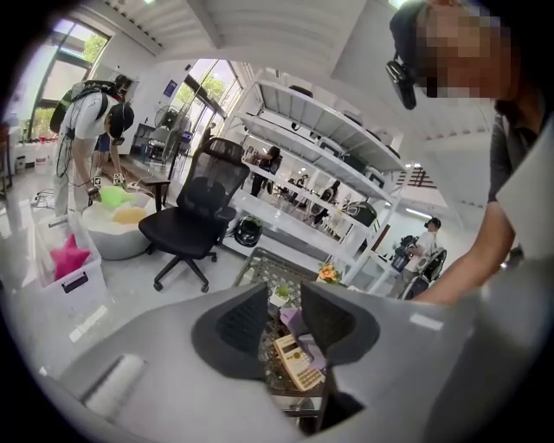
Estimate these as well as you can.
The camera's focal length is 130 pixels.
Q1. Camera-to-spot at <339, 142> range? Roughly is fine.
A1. 1.48 meters

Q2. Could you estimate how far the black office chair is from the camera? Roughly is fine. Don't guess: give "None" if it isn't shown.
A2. 0.99 meters

